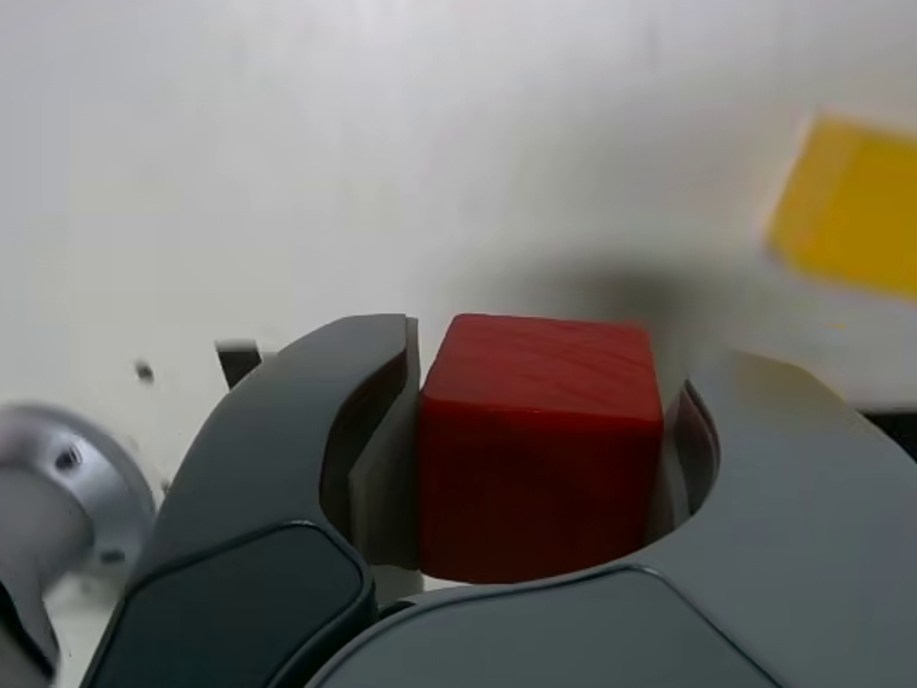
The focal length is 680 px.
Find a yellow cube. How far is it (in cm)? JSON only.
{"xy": [867, 208], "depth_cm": 18.6}
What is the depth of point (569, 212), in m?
0.233
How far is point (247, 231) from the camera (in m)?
0.262
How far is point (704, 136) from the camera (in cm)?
21.2
